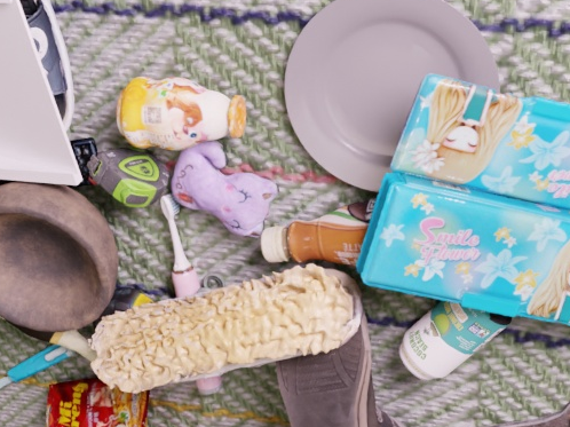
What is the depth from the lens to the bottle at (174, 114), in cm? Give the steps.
Edges: (117, 113), (246, 113)
Real span parallel to the image plane ≈ 11.3 cm
Span in pixels = 246 − 117 = 129 px
Focal length ≈ 1050 px
Distance = focal length × real span ÷ span in pixels = 1050 × 11.3 ÷ 129 = 92.0 cm
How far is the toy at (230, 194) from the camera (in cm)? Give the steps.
Edges: (175, 162), (268, 212)
Real span parallel to the image plane ≈ 9.6 cm
Span in pixels = √((268 − 175)² + (212 − 162)²) = 106 px
Distance = focal length × real span ÷ span in pixels = 1050 × 9.6 ÷ 106 = 95.1 cm
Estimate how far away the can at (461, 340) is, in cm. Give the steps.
Edges: (415, 376), (493, 314)
Real span parallel to the image plane ≈ 9.1 cm
Span in pixels = √((493 − 415)² + (376 − 314)²) = 100 px
Distance = focal length × real span ÷ span in pixels = 1050 × 9.1 ÷ 100 = 95.5 cm
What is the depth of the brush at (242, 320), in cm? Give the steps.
Edges: (90, 364), (360, 306)
Real span parallel to the image plane ≈ 25.7 cm
Span in pixels = √((360 − 90)² + (364 − 306)²) = 276 px
Distance = focal length × real span ÷ span in pixels = 1050 × 25.7 ÷ 276 = 97.8 cm
